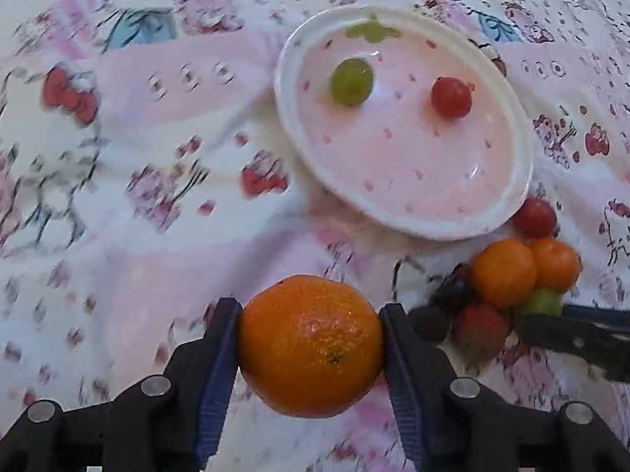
> Quick check: is the green grape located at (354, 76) less than 60 mm wide? Return a boolean.
true
> Which vertical direction in the frame gets the red cherry tomato located at (451, 96) over to the white-rimmed pink plate located at (426, 174)?
down
> Without touching the camera, which way should the white-rimmed pink plate located at (426, 174) be moved sideways so that it's centred horizontally in the frame?
left
